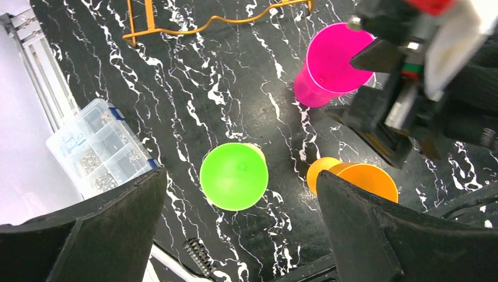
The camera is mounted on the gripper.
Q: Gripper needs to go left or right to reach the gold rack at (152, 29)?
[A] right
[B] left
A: B
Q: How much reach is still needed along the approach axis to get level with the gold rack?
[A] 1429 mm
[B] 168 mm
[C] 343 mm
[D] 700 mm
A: C
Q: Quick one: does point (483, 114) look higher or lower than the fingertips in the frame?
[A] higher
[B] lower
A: A
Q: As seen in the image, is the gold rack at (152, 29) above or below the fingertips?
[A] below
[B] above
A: B
